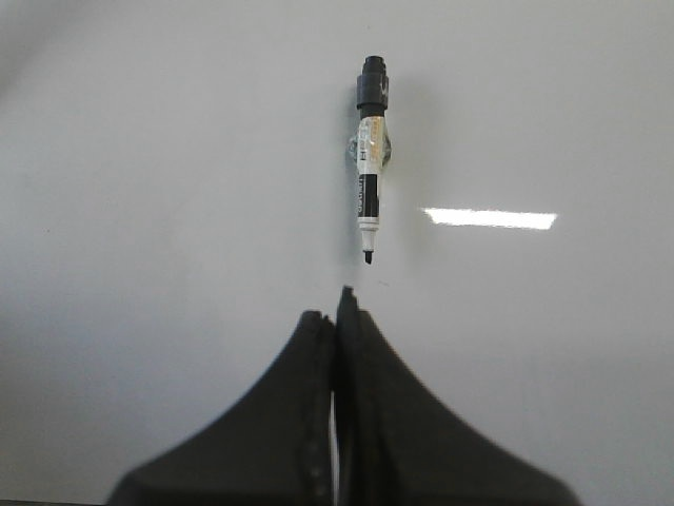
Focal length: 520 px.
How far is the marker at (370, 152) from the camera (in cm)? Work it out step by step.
Real span ≈ 13.6 cm
Opposite edges: (367, 263), (373, 56)
Apparent span = √((373 - 367)² + (263 - 56)²) = 207 px
Depth = focal length · real span / apparent span = 520 · 13.6 / 207 = 34.2 cm
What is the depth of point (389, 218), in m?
0.358
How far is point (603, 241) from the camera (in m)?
0.354
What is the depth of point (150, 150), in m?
0.365
